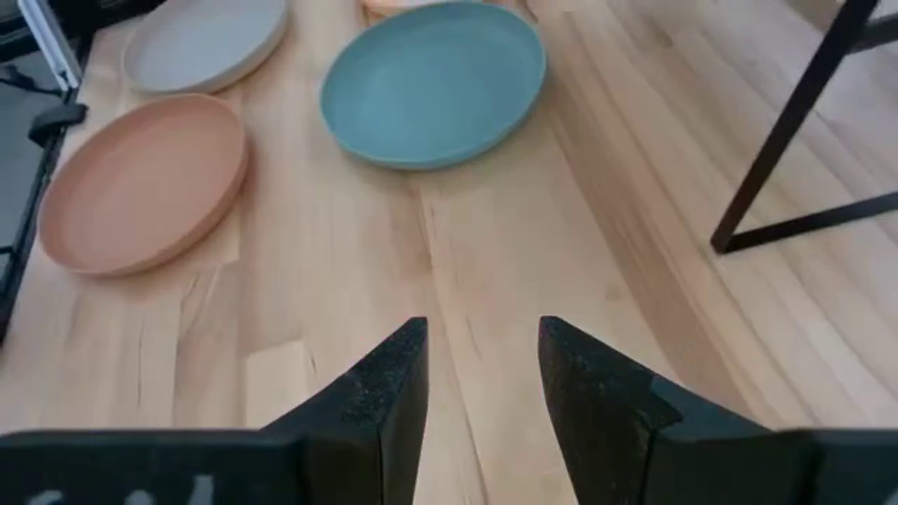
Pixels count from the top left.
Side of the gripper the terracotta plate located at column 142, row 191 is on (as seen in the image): left
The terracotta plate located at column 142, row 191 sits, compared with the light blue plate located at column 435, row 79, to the left in the photo.
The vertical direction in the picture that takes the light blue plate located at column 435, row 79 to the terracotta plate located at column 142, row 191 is down.
